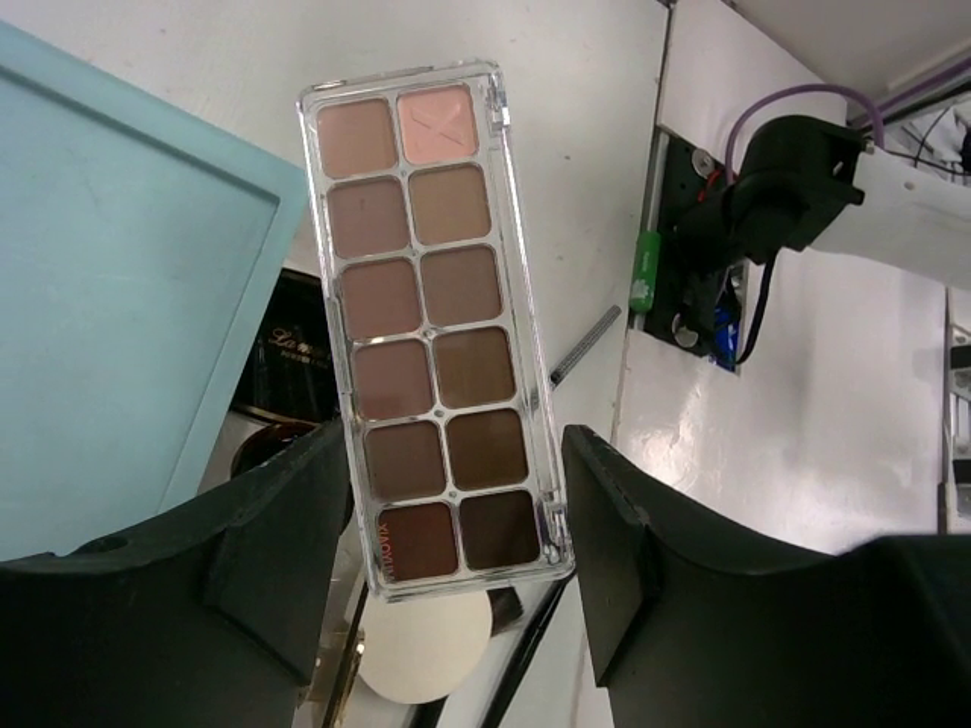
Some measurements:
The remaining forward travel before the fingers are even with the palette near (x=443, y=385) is 0.8 centimeters.
